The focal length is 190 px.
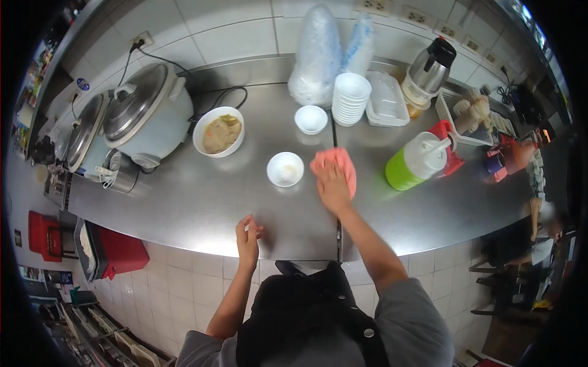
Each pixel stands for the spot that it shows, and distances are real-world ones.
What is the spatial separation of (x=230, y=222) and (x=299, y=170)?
273mm

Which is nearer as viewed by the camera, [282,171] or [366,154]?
[282,171]

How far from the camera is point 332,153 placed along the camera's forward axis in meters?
0.603

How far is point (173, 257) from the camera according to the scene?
4.531 feet

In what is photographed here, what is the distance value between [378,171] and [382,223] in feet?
0.606

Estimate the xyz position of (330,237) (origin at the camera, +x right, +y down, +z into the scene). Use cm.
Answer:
(10.7, 17.1, 54.1)

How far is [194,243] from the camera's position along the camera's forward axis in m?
0.549

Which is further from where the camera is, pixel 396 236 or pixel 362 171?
pixel 362 171

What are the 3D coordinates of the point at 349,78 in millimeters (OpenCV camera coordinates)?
(160, -299, 477)

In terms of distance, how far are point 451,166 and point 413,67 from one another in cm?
40.6

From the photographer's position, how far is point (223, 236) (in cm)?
55.3

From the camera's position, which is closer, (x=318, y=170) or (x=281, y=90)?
(x=318, y=170)

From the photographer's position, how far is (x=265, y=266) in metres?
1.361

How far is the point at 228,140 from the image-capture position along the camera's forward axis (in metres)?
0.589

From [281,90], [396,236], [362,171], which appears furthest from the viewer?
[281,90]

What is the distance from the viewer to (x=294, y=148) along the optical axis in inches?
26.05

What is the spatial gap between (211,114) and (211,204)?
1.045 feet

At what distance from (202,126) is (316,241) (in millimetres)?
543

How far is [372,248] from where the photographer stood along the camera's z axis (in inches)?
15.98

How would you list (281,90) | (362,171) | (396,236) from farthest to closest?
(281,90)
(362,171)
(396,236)

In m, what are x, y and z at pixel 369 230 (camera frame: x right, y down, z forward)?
(0.190, 0.127, 0.442)

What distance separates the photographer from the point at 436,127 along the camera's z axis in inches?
22.10

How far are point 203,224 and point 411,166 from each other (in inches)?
25.78
